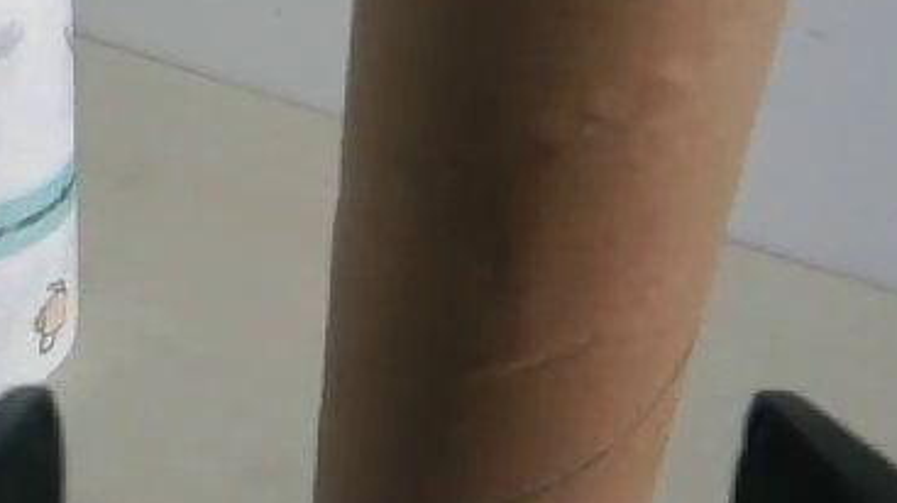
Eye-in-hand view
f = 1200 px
Are the gripper fingertips closer than 1 cm to the tube? No
